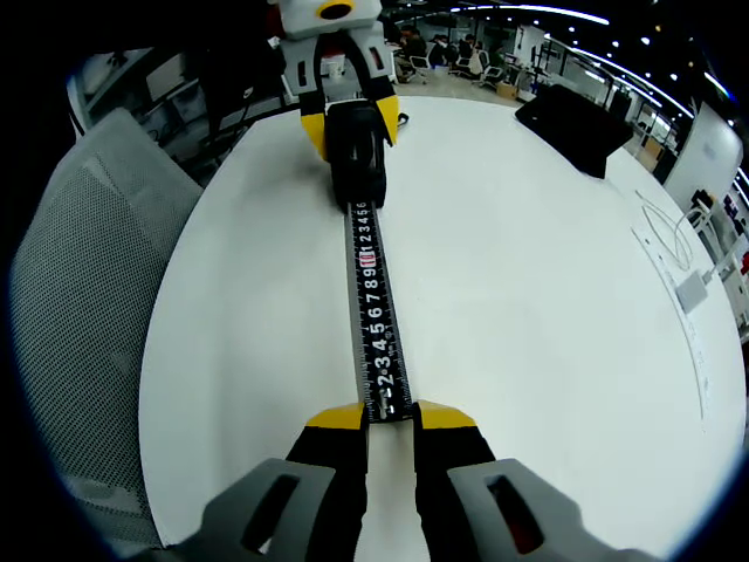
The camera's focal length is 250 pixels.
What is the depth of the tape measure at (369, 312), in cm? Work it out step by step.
Physical size ≈ 2.4 cm
Opposite edges: (353, 316), (394, 308)
Size in pixels = √((394 - 353)² + (316 - 308)²) = 42 px
Depth = focal length × physical size / size in pixels = 250 × 2.4 / 42 = 14.3 cm
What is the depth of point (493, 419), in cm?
11.9
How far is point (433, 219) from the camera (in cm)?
20.2
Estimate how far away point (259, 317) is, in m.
0.155
